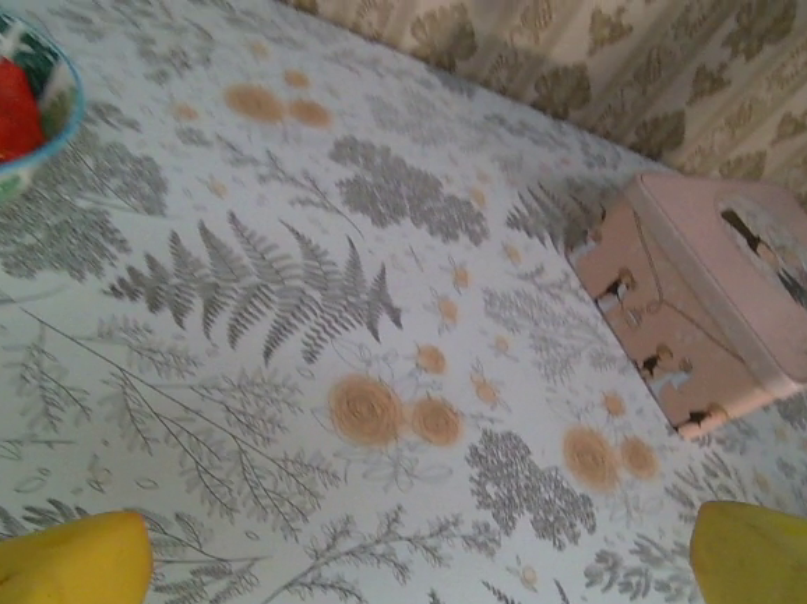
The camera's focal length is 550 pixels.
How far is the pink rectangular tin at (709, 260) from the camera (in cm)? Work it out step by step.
Actual size ~ 17.5 cm
Edge pixels: (655, 173), (792, 392)
Size in the image = sqrt((792 - 655)**2 + (392 - 173)**2) = 258 px
Depth = focal length * actual size / size in the image = 550 * 17.5 / 258 = 37.3 cm
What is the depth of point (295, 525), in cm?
23.7
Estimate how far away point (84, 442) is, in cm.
21.8
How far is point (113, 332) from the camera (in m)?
0.248
